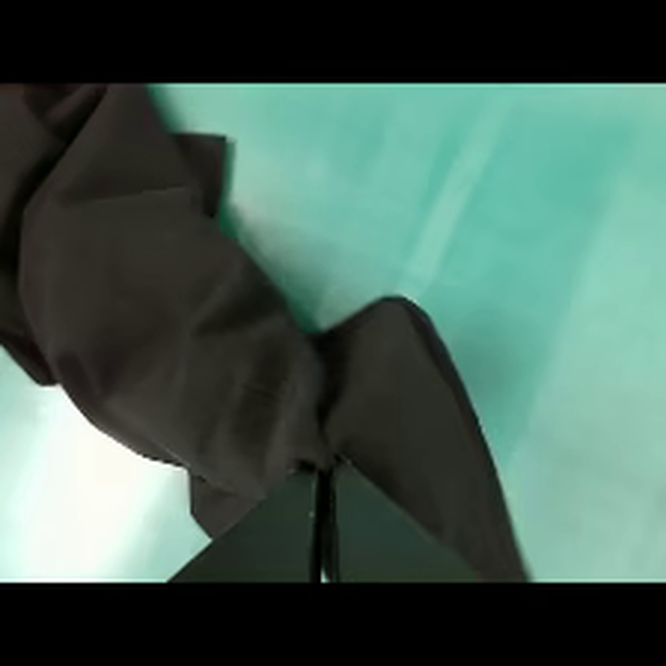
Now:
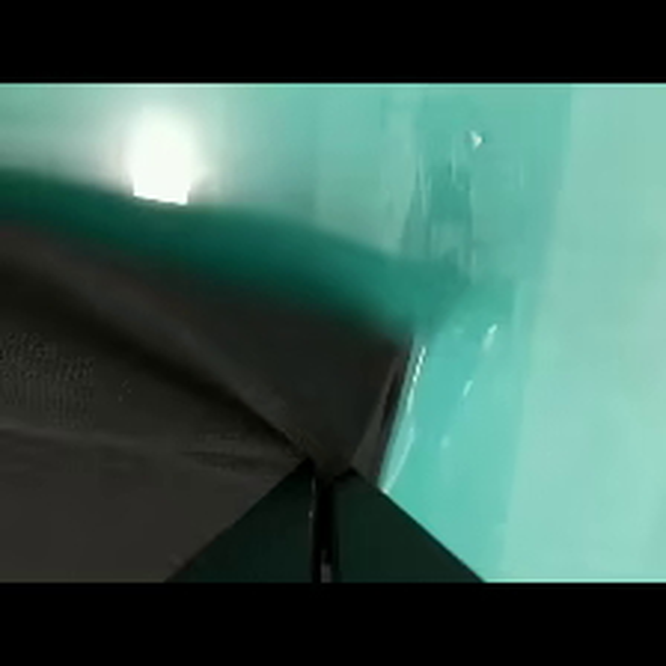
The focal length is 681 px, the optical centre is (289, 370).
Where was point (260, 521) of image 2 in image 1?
on the gripper
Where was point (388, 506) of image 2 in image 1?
on the gripper
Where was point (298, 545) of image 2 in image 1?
on the gripper
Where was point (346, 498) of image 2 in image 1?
on the gripper
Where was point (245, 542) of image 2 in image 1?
on the gripper
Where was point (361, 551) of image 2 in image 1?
on the gripper
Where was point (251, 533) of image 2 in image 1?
on the gripper
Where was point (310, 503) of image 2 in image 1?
on the gripper
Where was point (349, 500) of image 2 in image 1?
on the gripper
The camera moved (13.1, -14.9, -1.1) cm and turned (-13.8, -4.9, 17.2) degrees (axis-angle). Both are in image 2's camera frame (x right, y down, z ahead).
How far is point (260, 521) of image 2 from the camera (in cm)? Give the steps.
Match in image 1: it moves with the camera, so can't triangulate
Estimated depth: about 12.6 cm
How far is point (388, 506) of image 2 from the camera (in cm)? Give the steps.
Match in image 1: it moves with the camera, so can't triangulate
Estimated depth: about 13.5 cm
